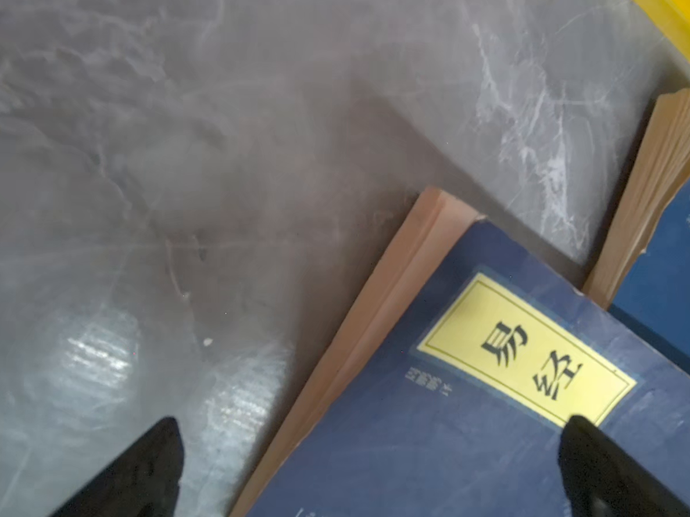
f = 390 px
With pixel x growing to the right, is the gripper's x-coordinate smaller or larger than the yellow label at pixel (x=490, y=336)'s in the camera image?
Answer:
smaller
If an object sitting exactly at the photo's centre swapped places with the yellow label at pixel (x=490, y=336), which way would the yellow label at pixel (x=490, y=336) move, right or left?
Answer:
left
